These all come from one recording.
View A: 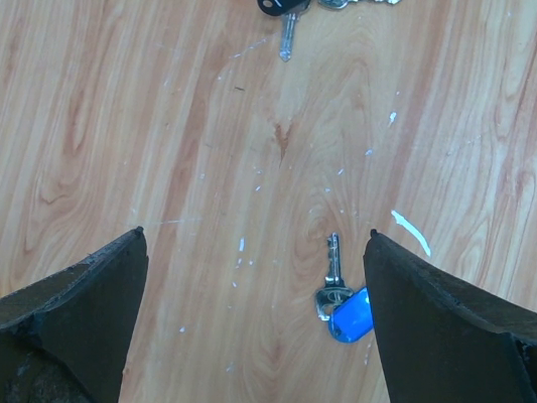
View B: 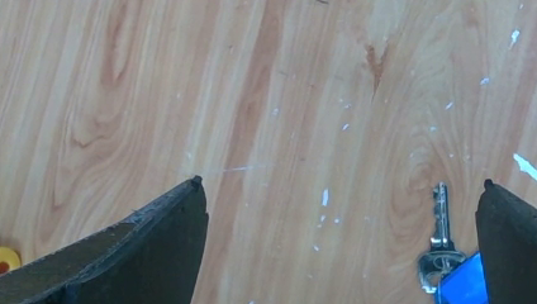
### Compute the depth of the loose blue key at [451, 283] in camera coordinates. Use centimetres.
approximately 25.2 cm

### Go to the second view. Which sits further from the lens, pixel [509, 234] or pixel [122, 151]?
pixel [122, 151]

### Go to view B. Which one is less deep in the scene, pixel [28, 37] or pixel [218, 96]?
pixel [218, 96]

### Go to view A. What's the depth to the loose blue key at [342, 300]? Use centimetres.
approximately 26.7 cm

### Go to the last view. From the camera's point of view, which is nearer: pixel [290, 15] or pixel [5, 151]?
pixel [290, 15]

